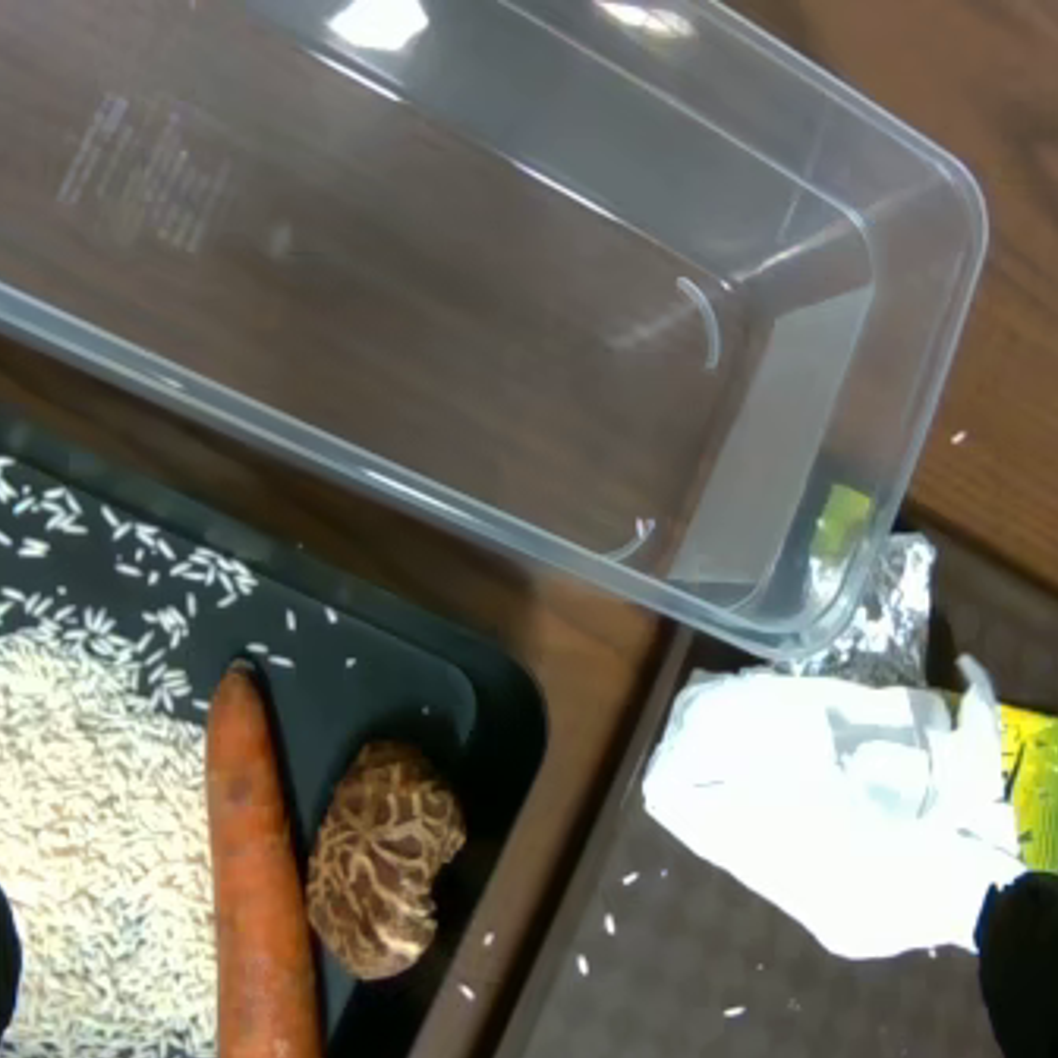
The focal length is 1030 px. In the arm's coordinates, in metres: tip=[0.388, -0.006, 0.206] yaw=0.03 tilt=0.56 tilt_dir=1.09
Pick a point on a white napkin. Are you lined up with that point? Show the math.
White napkin: pixel (823, 785)
Going straight down, the gripper lands at: (288, 703)
Error right in the image ≈ 0.156 m
Error up in the image ≈ -0.026 m
Image right, in the arm's axes = (cos(yaw), sin(yaw)) = (cos(0.03), sin(0.03)) = (1.000, 0.030)
Image up, in the arm's axes = (-sin(yaw), cos(yaw)) = (-0.030, 1.000)
Move = error right × image right + error up × image up = 0.156 × (1.000, 0.030) + (-0.026) × (-0.030, 1.000) = (0.157, -0.021) m
Goal = tip + move = (0.388, -0.006) + (0.157, -0.021) = (0.545, -0.027) m
Length of the move = √(0.157² + (-0.021)²) = 0.158 m
Lined up (within 0.02 m)? 0.158 ≥ 0.02, so no
